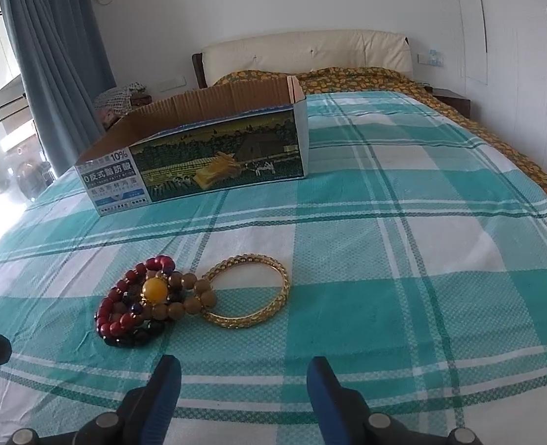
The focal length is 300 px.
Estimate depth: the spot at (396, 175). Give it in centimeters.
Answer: 32.0 centimeters
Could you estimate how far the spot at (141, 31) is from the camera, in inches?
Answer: 81.5 inches
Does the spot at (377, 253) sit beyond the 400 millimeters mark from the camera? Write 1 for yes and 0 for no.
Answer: 0
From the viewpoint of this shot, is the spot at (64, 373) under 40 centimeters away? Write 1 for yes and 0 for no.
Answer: 1
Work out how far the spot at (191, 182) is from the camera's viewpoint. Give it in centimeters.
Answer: 33.5 centimeters
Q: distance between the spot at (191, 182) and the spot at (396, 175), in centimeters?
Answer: 23.1 centimeters
